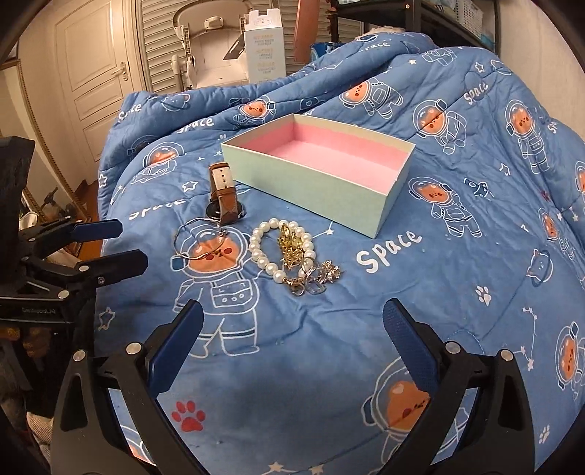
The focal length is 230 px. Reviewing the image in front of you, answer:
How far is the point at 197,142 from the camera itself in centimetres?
33.7

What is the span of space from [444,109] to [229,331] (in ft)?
1.422

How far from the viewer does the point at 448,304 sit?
14.3cm

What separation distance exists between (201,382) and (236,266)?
0.316 feet

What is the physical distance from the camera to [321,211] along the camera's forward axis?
8.51 inches

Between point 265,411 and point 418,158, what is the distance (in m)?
0.384

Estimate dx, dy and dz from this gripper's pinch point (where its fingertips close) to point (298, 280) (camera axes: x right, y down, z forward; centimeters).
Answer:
(0.3, -0.3, 3.6)

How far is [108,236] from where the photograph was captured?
0.550 ft

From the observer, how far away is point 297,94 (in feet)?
1.200

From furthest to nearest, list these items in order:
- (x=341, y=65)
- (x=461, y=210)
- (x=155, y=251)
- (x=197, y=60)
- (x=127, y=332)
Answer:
1. (x=197, y=60)
2. (x=341, y=65)
3. (x=461, y=210)
4. (x=155, y=251)
5. (x=127, y=332)

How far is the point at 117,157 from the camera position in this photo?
1.046 ft

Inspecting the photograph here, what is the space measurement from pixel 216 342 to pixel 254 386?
0.125 ft

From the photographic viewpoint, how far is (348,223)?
20.4 centimetres

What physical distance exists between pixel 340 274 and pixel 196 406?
14.1cm

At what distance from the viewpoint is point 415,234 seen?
0.648ft

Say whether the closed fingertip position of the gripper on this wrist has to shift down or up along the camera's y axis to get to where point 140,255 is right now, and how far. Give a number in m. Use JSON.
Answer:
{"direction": "up", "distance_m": 0.023}

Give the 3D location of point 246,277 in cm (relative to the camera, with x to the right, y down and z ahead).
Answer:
(-3.6, 3.3, 17.1)

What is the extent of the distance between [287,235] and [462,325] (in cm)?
17.3

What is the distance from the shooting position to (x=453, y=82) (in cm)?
24.2

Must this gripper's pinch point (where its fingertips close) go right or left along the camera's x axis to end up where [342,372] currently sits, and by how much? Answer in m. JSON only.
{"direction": "right", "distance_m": 0.030}

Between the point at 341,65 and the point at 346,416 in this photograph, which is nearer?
the point at 346,416

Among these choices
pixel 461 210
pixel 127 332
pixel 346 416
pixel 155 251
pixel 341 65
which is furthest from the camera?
pixel 341 65

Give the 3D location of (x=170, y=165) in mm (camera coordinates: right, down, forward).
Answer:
(-185, -107, 296)

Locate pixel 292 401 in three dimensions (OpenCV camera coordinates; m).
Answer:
(0.000, 0.097, 0.106)

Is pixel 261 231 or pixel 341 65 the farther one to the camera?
pixel 341 65

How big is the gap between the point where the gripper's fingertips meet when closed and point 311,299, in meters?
0.032
